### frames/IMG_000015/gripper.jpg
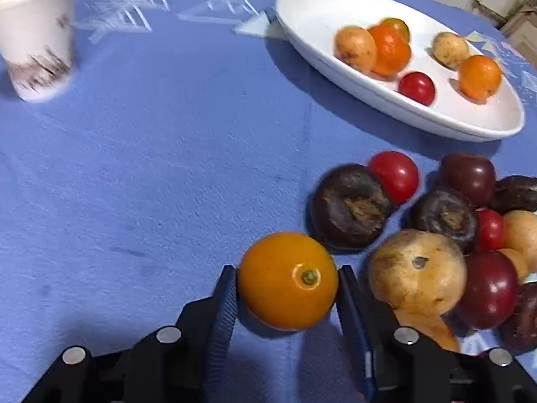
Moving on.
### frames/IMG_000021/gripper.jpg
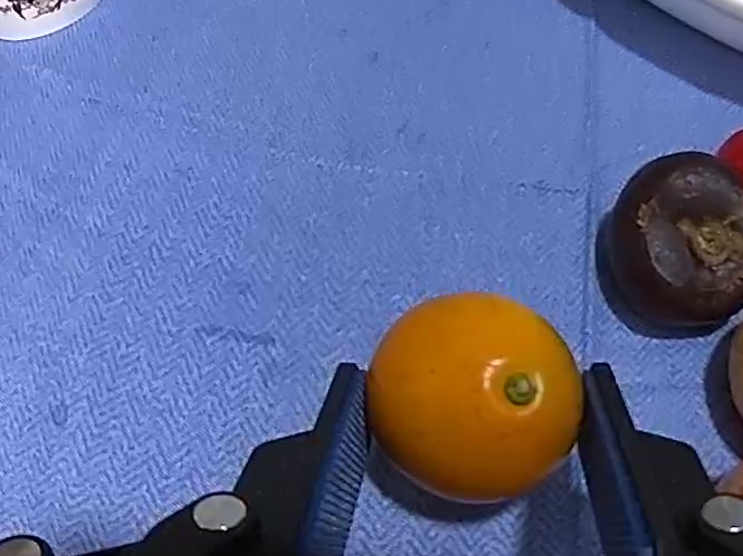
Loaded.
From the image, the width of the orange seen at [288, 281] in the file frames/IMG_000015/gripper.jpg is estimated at four centimetres.
